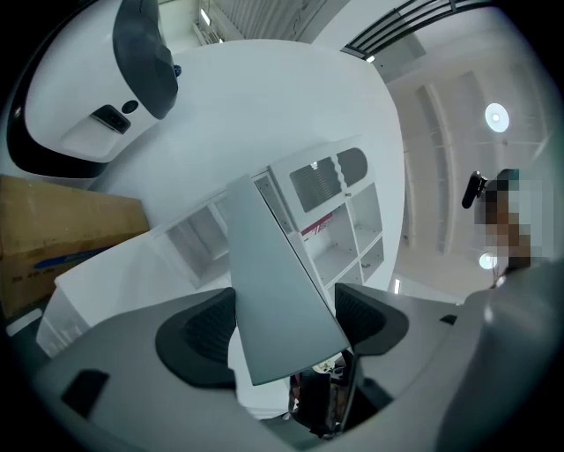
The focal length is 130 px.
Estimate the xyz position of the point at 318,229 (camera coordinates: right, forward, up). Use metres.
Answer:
(0.195, 0.726, -0.030)

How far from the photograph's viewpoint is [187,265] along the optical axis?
500 mm

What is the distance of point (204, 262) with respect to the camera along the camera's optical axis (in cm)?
66.3

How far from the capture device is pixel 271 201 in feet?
2.019

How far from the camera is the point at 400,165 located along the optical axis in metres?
1.395

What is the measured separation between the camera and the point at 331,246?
0.994 metres

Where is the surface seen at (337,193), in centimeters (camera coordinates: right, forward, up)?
(27.1, 63.8, 15.6)

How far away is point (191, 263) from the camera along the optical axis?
0.544 m

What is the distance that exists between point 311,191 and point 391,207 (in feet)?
4.646

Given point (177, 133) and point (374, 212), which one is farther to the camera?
point (374, 212)

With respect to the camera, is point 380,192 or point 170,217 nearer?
point 170,217

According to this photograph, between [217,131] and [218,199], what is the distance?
463mm

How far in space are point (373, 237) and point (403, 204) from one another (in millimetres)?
1264

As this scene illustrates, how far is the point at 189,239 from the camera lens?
24.29 inches

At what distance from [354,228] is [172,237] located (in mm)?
1259

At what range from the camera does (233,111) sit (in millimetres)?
612

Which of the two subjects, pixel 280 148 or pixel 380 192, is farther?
pixel 380 192

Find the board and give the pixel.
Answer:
(271, 265)
